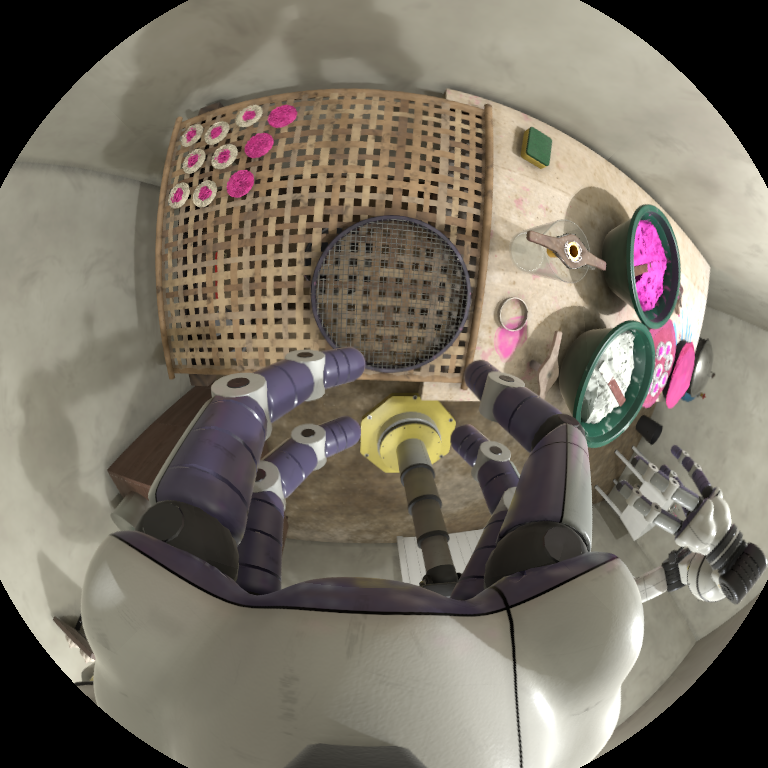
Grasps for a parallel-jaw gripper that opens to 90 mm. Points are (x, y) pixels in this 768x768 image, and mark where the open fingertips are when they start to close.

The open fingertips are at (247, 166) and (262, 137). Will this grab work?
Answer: No

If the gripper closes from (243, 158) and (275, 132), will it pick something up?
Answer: Yes

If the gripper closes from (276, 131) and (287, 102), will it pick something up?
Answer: Yes

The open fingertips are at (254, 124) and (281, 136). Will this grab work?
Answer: No

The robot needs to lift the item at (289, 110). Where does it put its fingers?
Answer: [[264, 126], [300, 108]]

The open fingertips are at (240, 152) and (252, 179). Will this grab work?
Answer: No

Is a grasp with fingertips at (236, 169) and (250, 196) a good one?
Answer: Yes

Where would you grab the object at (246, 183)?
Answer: [[235, 170], [247, 197]]

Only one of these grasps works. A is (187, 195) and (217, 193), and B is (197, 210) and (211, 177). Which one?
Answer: B

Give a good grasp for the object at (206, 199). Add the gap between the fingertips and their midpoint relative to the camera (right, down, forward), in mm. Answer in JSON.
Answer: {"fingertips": [[200, 211], [210, 177]], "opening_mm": 79, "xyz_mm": [-375, -398, 347]}

